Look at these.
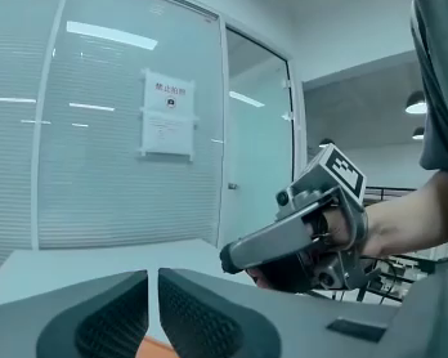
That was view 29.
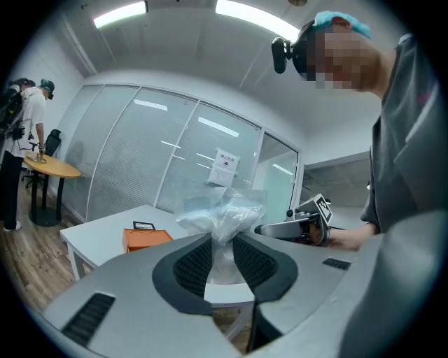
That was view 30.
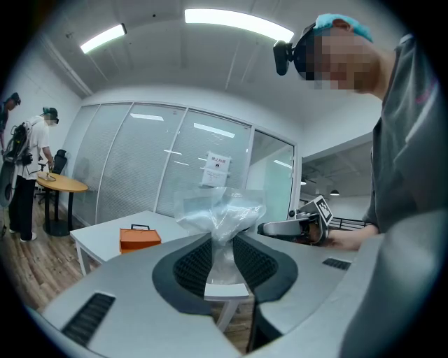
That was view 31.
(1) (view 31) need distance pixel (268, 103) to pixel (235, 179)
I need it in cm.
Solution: Close to 170 cm.
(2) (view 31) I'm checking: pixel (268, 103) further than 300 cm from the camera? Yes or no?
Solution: No.
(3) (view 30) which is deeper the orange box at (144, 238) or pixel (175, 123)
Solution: Pixel (175, 123), I'd say.
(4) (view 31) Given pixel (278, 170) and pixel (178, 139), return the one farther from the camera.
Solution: pixel (278, 170)
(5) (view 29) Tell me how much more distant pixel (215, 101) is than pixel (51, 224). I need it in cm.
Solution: Pixel (215, 101) is farther by 60 cm.
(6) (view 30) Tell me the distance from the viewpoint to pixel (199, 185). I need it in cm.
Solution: Its depth is about 130 cm.
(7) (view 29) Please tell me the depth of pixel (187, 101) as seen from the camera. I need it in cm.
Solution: About 111 cm.
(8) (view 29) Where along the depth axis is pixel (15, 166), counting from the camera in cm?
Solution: The camera is 53 cm from pixel (15, 166).
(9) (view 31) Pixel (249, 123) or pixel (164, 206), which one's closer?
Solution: Pixel (164, 206) sits closer.
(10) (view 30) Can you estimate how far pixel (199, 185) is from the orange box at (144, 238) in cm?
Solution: I get 91 cm.
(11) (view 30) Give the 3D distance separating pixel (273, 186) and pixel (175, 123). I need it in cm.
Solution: 179 cm
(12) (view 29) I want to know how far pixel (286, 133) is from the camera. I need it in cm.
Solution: Approximately 195 cm.
